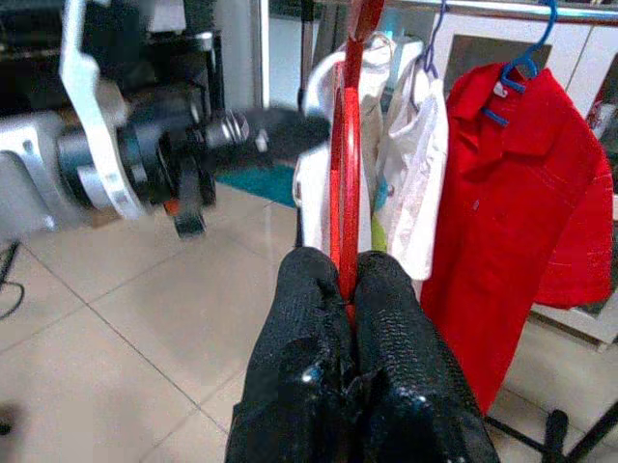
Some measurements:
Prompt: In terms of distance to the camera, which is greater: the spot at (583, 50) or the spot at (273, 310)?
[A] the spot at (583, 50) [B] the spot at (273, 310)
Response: [A] the spot at (583, 50)

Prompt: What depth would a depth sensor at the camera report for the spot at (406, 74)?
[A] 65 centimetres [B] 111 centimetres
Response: [A] 65 centimetres

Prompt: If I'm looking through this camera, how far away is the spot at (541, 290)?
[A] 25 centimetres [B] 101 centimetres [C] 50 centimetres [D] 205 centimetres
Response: [C] 50 centimetres

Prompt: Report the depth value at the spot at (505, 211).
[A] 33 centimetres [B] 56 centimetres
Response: [B] 56 centimetres

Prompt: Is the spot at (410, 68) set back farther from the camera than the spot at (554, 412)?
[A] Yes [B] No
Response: [B] No

